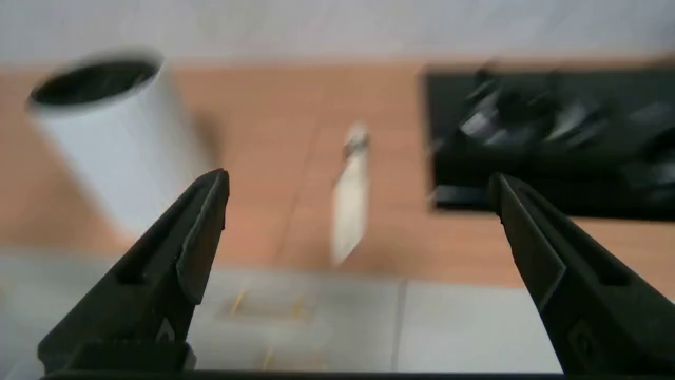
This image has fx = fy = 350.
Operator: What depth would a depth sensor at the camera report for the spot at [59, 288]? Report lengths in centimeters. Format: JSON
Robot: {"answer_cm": 43.1}
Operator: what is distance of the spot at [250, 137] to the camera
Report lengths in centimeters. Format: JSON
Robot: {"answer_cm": 59.8}
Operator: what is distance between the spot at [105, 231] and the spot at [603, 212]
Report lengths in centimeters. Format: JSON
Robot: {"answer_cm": 66.4}
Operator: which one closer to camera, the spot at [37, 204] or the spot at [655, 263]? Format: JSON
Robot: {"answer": "spot at [655, 263]"}
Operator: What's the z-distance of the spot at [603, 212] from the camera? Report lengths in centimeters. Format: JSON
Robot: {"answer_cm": 42.4}
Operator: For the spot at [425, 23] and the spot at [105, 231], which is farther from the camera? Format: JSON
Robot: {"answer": "spot at [425, 23]"}
